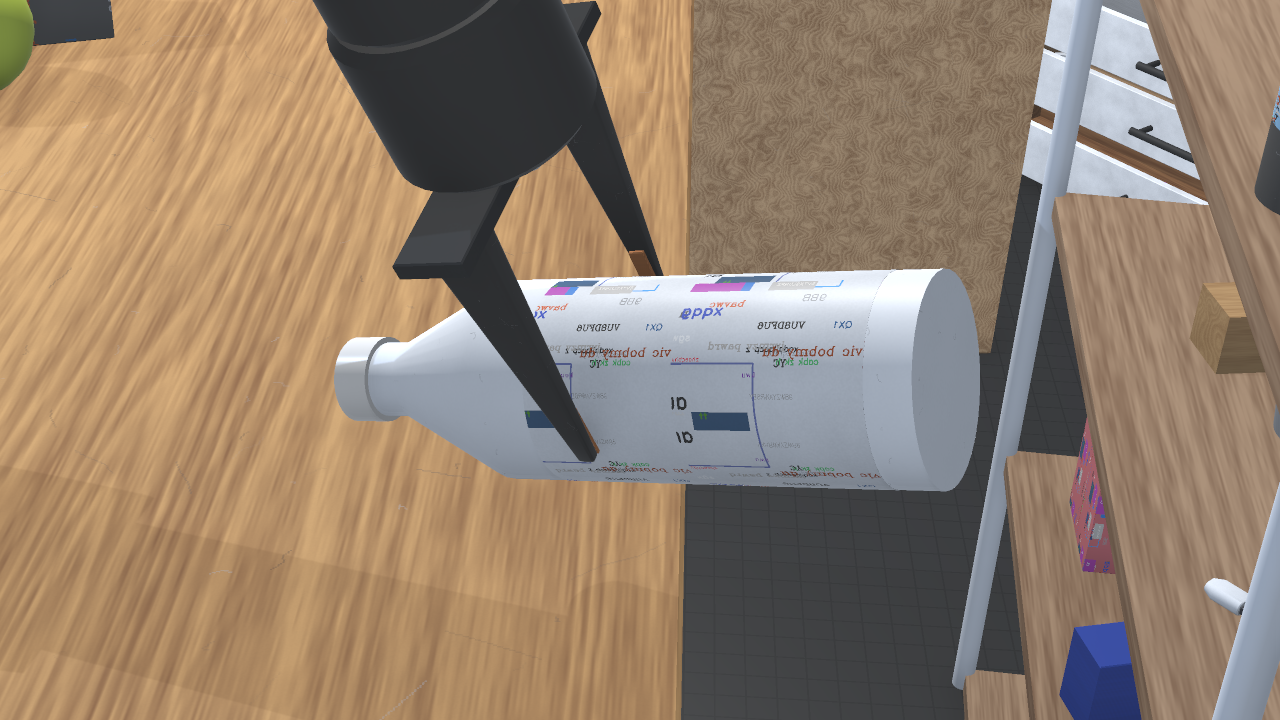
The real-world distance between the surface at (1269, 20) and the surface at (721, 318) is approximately 70.5 cm.
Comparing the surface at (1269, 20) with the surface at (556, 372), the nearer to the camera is the surface at (556, 372).
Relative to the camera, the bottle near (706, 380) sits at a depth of 56.6 cm.
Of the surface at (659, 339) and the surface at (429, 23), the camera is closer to the surface at (429, 23).
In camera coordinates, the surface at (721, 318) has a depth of 57.0 cm.
